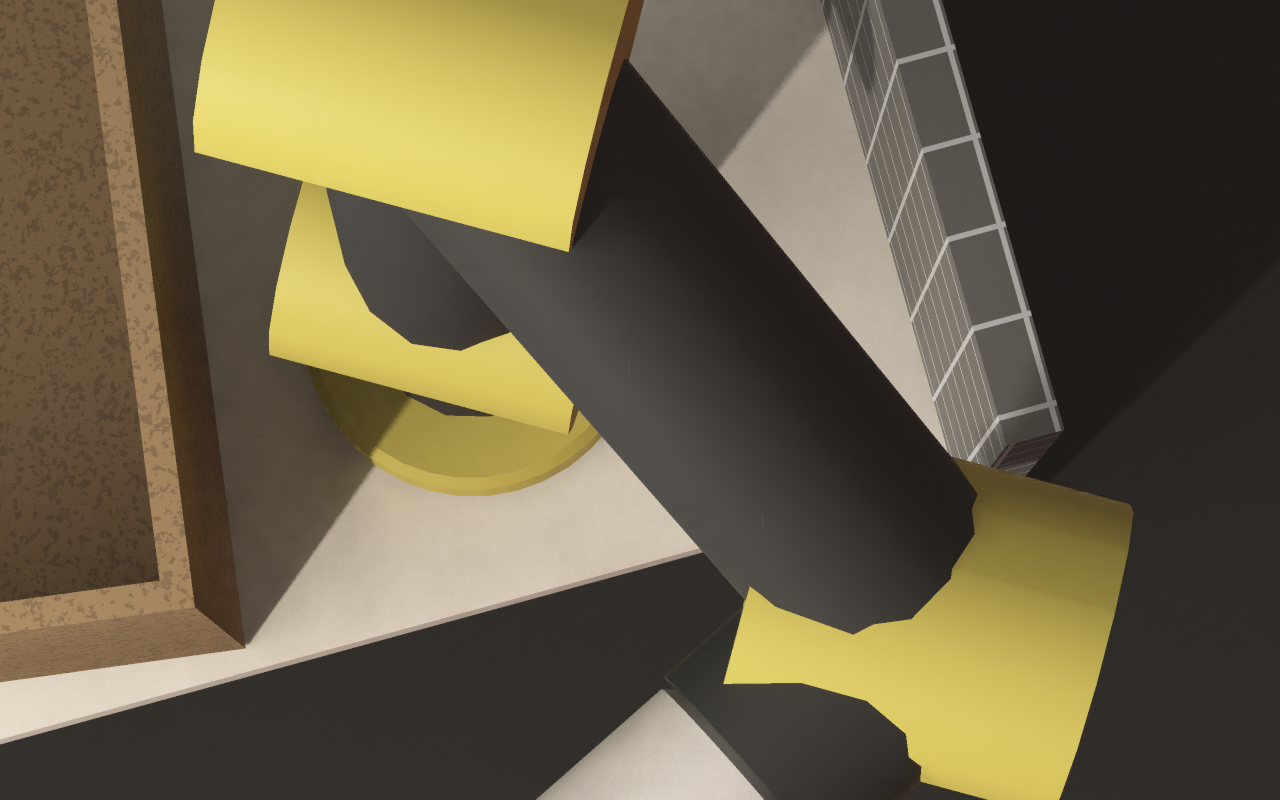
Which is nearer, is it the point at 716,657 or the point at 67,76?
the point at 716,657

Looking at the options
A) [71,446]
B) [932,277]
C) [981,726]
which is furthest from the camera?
[71,446]

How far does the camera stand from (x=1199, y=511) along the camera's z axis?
268.5 cm

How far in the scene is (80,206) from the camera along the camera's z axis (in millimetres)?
1855

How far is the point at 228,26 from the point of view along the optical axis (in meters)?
1.284

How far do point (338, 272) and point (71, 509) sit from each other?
0.265 m

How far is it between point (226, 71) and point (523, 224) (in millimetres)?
89

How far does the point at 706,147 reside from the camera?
1863mm

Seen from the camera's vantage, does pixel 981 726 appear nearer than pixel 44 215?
Yes

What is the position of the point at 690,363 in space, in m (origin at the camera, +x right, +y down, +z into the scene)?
(0.014, -0.010, 1.360)

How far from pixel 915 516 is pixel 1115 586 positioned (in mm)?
64

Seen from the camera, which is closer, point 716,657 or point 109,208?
point 716,657

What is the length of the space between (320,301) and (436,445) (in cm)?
20.2

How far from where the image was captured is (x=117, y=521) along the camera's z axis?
6.041 feet

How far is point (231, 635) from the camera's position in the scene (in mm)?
1774

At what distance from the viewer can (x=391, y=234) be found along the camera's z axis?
143.4 cm

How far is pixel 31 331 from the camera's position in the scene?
184.9cm

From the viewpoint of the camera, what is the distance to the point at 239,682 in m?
2.673

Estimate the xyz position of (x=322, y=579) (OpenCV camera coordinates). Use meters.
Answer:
(-0.119, 0.067, 1.844)

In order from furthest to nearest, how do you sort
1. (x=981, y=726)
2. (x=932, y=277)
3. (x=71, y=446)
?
(x=71, y=446)
(x=932, y=277)
(x=981, y=726)

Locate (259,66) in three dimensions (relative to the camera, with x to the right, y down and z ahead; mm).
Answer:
(-99, -87, 1287)

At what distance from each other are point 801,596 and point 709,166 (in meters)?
0.136

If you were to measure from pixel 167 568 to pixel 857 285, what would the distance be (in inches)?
13.71
